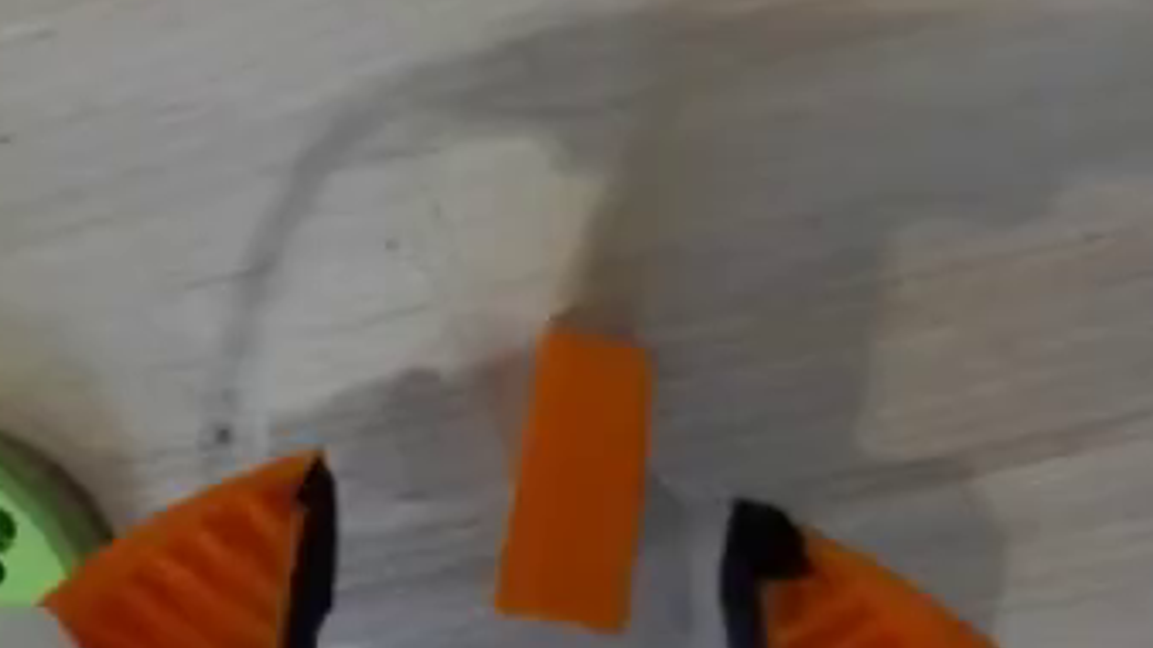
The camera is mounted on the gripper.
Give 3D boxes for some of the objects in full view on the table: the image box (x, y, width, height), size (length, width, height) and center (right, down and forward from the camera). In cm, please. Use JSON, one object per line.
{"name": "orange rectangular block", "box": [495, 324, 157, 310], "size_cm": [3.9, 2.0, 8.8], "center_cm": [0.1, 2.2, 21.8]}

